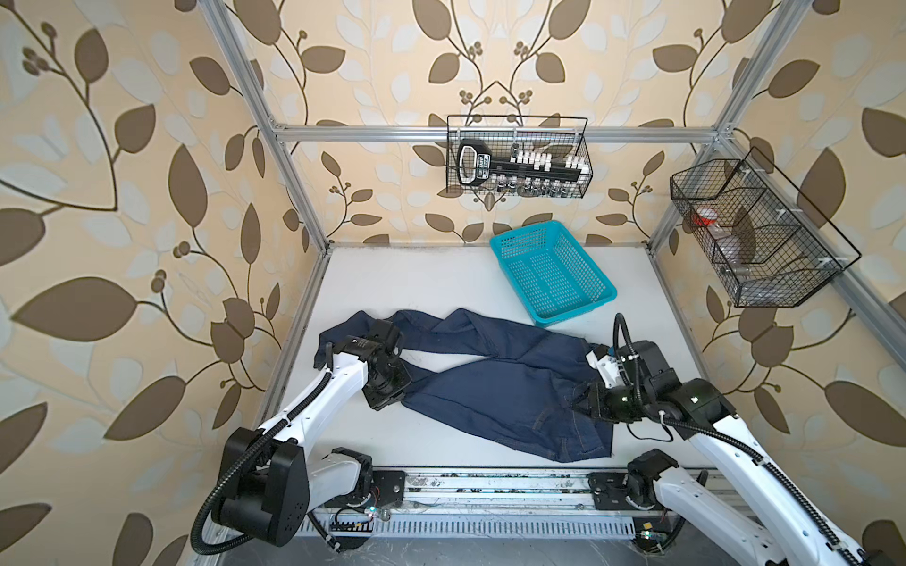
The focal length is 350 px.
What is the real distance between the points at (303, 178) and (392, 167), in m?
0.284
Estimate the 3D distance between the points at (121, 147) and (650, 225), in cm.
134.7
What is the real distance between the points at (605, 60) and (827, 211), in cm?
54.5
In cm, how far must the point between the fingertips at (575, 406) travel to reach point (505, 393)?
18.0
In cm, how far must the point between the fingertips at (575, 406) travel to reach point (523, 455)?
18.0
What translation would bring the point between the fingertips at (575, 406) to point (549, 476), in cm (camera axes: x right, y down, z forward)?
-4.5, 17.3, 4.2
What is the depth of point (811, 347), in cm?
70.1
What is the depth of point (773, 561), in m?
0.464
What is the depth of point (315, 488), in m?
0.511
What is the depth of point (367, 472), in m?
0.669
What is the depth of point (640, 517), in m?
0.749
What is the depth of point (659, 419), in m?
0.534
